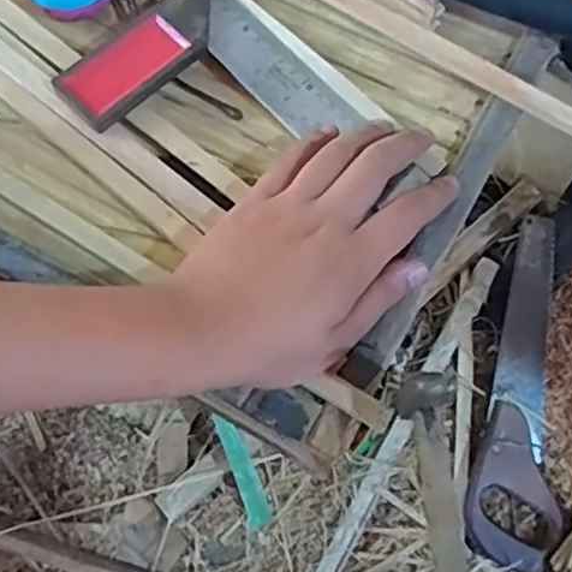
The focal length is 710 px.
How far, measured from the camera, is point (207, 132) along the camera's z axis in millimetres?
424

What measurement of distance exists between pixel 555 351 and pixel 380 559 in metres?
0.278

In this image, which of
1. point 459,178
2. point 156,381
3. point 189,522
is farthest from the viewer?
point 189,522

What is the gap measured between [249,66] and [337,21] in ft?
0.217

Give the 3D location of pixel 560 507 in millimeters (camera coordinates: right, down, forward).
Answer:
(269, 217, 721)

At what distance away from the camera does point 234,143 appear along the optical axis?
42.5cm

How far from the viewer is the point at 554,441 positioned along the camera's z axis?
28.90 inches

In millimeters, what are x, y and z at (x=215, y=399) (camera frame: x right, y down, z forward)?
(-39, 62, 391)

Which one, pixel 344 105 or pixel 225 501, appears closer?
pixel 344 105

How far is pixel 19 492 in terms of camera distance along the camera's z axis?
72.8 centimetres

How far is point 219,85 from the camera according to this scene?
0.432 m

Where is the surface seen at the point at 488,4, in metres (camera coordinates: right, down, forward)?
(0.121, -0.169, 0.425)

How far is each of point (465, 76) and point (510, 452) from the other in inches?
16.61

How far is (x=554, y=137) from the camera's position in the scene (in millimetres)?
758

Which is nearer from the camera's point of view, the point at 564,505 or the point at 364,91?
the point at 364,91

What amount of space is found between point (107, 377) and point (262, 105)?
20.0 centimetres

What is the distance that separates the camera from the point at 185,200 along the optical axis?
39.9 centimetres

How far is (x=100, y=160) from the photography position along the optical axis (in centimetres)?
41.2

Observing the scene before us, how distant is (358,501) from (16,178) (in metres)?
0.487

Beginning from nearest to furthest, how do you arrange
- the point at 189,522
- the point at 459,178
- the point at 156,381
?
the point at 156,381 → the point at 459,178 → the point at 189,522

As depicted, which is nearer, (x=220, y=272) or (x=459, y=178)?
(x=220, y=272)

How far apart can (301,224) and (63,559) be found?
50.4 centimetres

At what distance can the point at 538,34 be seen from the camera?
1.429 feet
